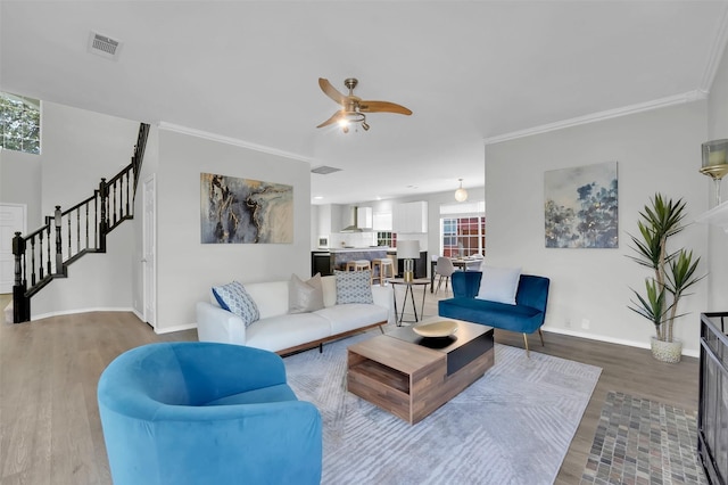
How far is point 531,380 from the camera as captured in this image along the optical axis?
8.94 ft

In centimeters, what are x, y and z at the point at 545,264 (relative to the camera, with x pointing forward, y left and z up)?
(420, -236, -29)

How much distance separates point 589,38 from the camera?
238 centimetres

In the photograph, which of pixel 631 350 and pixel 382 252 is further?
pixel 382 252

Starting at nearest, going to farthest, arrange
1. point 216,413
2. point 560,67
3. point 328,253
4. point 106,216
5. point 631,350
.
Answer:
point 216,413, point 560,67, point 631,350, point 106,216, point 328,253

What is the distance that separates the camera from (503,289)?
3.82 metres

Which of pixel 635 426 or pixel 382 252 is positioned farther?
pixel 382 252

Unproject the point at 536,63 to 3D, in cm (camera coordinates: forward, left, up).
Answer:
(271, -145, 150)

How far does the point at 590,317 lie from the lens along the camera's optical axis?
386cm

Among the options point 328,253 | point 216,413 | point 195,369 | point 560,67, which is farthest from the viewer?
point 328,253

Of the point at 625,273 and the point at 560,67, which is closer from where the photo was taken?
the point at 560,67

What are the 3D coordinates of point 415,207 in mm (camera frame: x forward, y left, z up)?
(9805, -1572, 1053)

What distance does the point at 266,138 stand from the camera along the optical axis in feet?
15.2

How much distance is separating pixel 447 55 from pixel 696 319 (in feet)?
11.7

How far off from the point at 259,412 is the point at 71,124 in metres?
7.09

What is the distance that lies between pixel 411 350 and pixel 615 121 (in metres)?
3.57

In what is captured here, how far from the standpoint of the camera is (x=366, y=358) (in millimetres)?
2504

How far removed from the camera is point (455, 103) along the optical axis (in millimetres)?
3469

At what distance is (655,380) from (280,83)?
4227 millimetres

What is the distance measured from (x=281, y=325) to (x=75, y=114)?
5.81 m

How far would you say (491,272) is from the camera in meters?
4.00

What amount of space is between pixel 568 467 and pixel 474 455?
48 cm

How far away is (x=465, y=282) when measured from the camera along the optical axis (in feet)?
13.6
